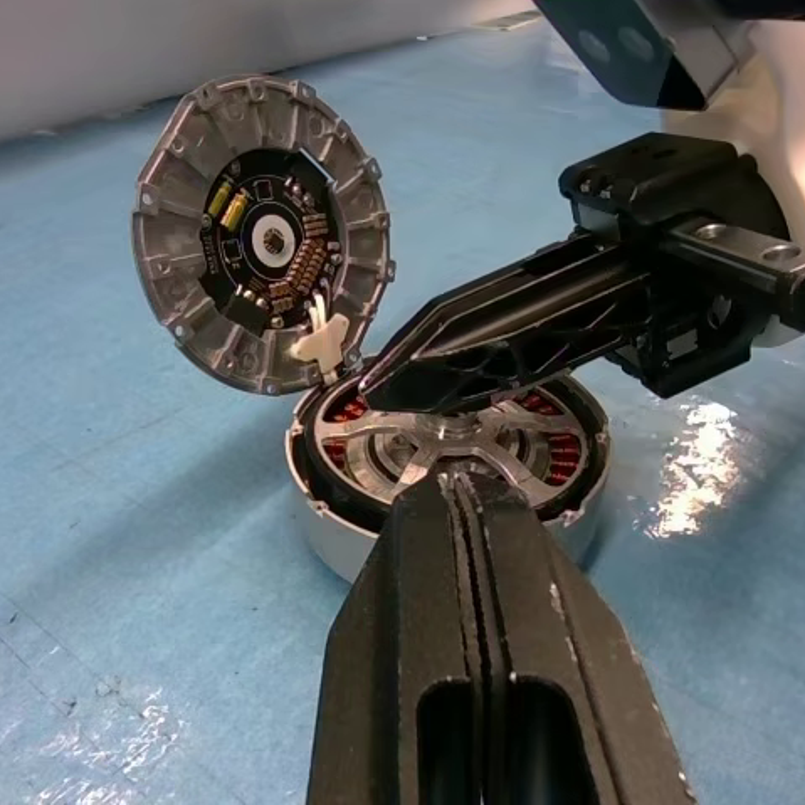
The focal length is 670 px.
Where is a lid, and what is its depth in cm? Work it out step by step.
Pixel: (261, 220)
Edges: (232, 77), (290, 390)
Apparent size = sqrt((290 - 232)**2 + (390 - 77)**2) = 318 px
True size ~ 8.6 cm
Distance = focal length * true size / apparent size = 670 * 8.6 / 318 = 18.1 cm
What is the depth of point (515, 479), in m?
0.177
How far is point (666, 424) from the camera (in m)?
0.240
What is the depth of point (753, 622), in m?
0.178
